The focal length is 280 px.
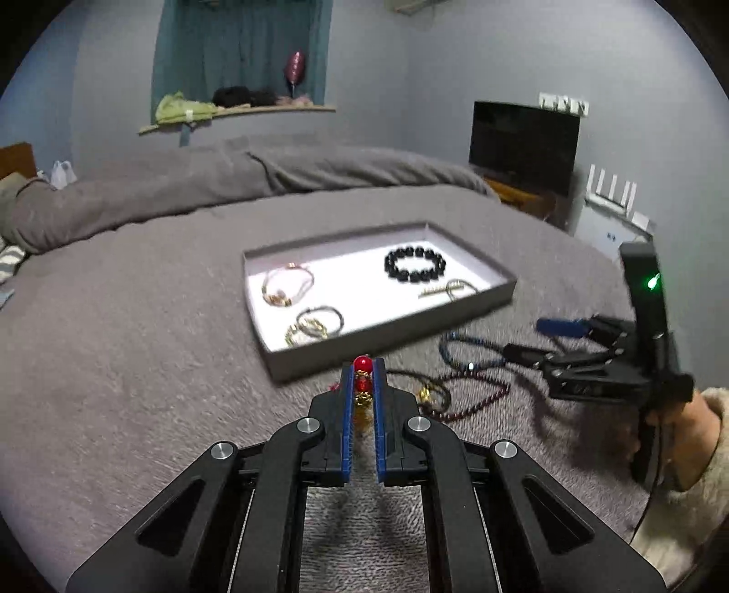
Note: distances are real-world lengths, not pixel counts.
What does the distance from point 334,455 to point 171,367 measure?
0.225 meters

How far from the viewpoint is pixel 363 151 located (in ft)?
2.547

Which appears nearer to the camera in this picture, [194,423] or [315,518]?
[315,518]

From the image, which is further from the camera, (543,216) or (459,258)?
(543,216)

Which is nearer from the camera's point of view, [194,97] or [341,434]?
[341,434]

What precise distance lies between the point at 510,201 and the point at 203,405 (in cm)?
146.1

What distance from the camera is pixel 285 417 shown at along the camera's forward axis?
18.3cm

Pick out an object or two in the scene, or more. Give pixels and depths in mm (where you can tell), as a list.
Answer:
- white router [611, 196]
- grey tray [397, 326]: 237 mm
- TV [524, 142]: 1149 mm

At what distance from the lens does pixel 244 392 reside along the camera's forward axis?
7.89 inches

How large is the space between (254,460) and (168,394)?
18.5 cm

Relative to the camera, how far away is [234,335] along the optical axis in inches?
10.07

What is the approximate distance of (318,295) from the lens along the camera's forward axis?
31.4 cm

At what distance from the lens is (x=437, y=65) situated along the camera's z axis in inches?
65.10

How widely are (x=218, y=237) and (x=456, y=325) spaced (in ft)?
1.414

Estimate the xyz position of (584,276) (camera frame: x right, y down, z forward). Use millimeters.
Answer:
(385, -44, 381)

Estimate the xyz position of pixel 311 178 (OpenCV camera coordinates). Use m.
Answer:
(-0.142, -0.331, 0.699)

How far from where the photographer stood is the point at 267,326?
26.5 cm

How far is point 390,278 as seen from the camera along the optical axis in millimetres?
349
